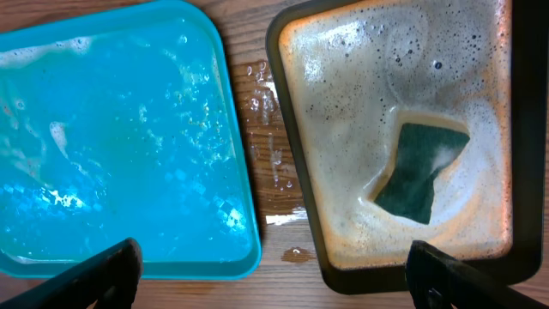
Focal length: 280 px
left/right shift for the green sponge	126 millimetres right
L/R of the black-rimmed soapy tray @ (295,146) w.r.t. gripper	right
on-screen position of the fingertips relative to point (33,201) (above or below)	below
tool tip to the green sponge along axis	137 millimetres
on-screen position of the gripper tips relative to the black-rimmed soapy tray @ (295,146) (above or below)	below
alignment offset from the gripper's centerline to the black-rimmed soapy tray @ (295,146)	21 millimetres right, 33 millimetres down
